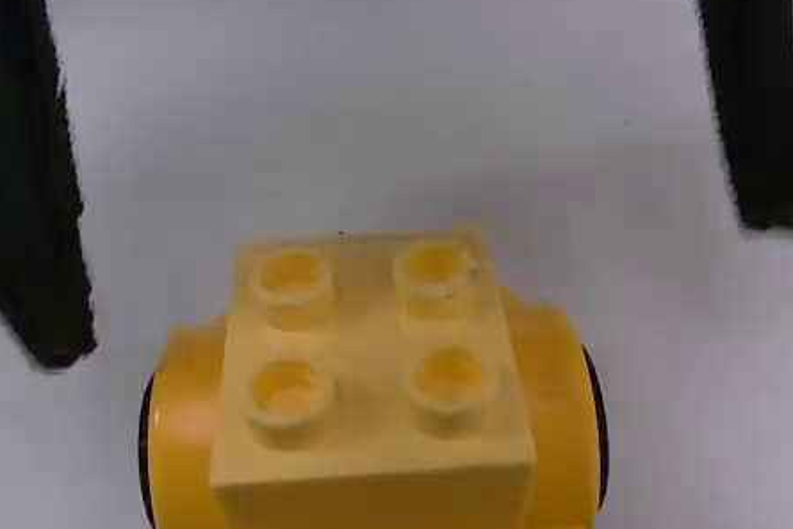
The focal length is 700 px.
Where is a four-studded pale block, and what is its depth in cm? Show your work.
Pixel: (373, 399)
Edges: (221, 407), (520, 386)
Apparent size = sqrt((520 - 221)^2 + (407 - 386)^2) = 300 px
Real size: about 3.3 cm
Depth = focal length * real size / apparent size = 700 * 3.3 / 300 = 7.7 cm
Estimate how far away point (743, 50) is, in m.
0.096
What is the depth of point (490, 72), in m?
0.175
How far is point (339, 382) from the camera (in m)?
0.079
